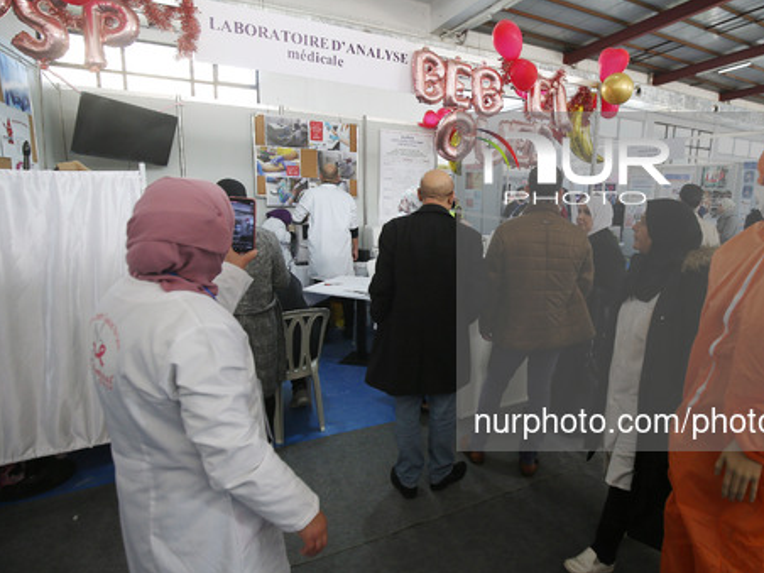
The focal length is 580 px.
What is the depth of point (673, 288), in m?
2.082
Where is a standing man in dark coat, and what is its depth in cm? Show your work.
Location: (425, 328)
Opposite edges: (411, 497), (435, 169)
Span in pixels = √((435 − 411)² + (497 − 169)²) = 329 px
Actual span ≈ 168.9 cm
Depth = focal length × actual span / span in pixels = 580 × 168.9 / 329 = 297.8 cm
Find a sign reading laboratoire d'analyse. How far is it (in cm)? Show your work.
Location: (301, 48)
Opposite edges: (201, 27), (408, 68)
Span in pixels = √((408 − 201)² + (68 − 27)²) = 211 px
Actual span ≈ 143.3 cm
Depth = focal length × actual span / span in pixels = 580 × 143.3 / 211 = 393.9 cm
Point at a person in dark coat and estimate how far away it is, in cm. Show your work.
Location: (649, 376)
Opposite edges: (609, 572), (676, 200)
Span in pixels = √((676 − 609)² + (572 − 200)²) = 378 px
Actual span ≈ 143.7 cm
Depth = focal length × actual span / span in pixels = 580 × 143.7 / 378 = 220.5 cm
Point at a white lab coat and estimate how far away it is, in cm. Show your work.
Location: (626, 389)
Opposite edges: (616, 485), (634, 300)
Span in pixels = √((634 − 616)² + (485 − 300)²) = 186 px
Actual span ≈ 73.5 cm
Depth = focal length × actual span / span in pixels = 580 × 73.5 / 186 = 229.2 cm
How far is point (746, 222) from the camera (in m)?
1.878
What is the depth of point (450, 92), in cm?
460.0
